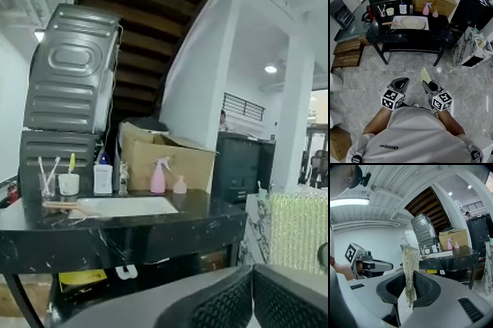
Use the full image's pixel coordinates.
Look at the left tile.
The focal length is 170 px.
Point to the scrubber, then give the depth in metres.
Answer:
(312, 229), 0.115 metres

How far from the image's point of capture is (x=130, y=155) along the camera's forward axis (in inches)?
42.60

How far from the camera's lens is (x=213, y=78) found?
4.630ft

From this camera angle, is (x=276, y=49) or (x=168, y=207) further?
(x=276, y=49)

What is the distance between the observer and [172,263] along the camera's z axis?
3.693ft

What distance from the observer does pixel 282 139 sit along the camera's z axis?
154.8 centimetres

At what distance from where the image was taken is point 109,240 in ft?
1.918

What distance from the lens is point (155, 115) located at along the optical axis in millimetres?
3182

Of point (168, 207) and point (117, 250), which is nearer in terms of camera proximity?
point (117, 250)

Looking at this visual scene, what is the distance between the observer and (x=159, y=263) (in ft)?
3.604

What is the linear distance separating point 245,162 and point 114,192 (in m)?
1.288

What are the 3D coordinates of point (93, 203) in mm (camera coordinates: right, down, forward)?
(-361, 187, 934)

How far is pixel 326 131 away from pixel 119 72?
18.076 feet

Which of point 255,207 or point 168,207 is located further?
point 255,207

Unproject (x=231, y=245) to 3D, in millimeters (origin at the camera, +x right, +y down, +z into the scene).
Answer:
(299, 397, 741)

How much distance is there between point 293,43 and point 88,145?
2296mm

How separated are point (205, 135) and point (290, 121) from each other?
946 millimetres

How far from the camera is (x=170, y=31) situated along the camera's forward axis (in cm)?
187.9
